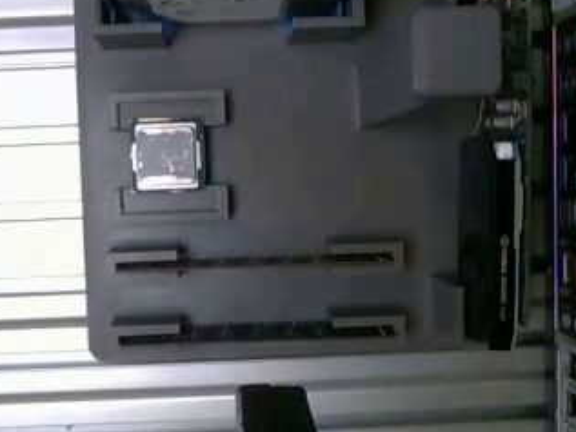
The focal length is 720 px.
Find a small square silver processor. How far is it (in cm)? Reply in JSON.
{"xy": [168, 155], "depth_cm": 35.5}
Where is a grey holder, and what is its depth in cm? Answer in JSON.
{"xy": [275, 158], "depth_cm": 36.6}
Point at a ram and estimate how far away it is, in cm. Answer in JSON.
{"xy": [257, 256], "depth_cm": 36.8}
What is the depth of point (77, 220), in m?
0.374
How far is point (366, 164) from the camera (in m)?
0.367
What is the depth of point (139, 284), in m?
0.365
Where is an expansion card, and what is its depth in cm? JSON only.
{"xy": [493, 242], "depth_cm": 30.2}
